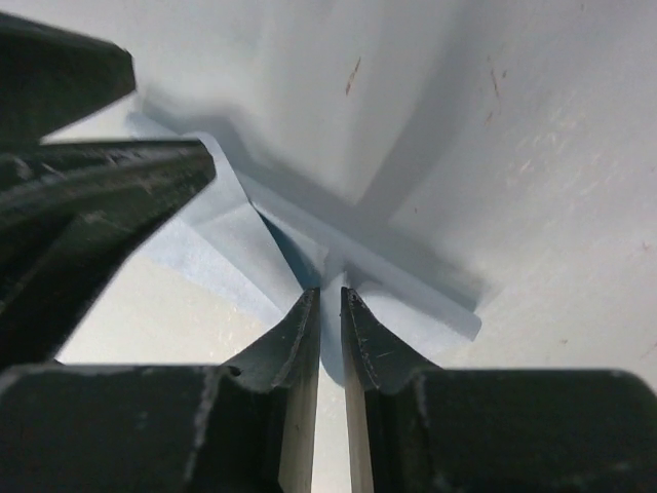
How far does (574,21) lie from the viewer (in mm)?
94

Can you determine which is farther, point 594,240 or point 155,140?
point 594,240

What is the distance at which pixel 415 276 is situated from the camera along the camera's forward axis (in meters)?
0.14

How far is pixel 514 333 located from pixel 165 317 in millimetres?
156

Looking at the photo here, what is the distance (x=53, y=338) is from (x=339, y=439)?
0.16m

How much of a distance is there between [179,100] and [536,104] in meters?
0.11

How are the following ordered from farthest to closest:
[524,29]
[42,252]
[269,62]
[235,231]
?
[235,231] → [269,62] → [524,29] → [42,252]

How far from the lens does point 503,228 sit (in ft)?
0.41

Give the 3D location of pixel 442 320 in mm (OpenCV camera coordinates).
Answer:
(40, 26, 145)

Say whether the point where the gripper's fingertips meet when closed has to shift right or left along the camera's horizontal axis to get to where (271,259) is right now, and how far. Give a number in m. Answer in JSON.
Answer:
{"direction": "left", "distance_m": 0.023}

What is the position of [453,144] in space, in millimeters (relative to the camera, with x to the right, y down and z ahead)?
(35, -30, 116)

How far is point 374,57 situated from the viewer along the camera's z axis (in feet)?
0.36

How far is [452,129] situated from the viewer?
0.373 feet

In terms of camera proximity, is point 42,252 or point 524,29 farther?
point 524,29

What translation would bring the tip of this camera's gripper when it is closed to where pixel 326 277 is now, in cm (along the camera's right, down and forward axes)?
(-0.1, -0.6, 0.2)

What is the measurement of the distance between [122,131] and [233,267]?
0.06m

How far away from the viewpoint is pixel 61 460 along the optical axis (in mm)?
30

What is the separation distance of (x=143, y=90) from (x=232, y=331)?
0.351 ft

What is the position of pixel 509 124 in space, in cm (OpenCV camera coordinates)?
(4.8, -3.4, 10.9)

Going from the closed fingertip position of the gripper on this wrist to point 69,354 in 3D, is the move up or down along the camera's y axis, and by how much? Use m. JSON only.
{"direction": "down", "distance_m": 0.047}

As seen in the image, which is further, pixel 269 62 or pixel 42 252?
pixel 269 62

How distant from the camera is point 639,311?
0.415 ft

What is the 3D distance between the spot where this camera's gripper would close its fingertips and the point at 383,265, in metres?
0.02

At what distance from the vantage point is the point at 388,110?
116 millimetres

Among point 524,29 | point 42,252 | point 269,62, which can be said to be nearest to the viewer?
point 42,252

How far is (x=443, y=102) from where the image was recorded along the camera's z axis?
0.11 metres

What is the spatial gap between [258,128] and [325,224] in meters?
0.04
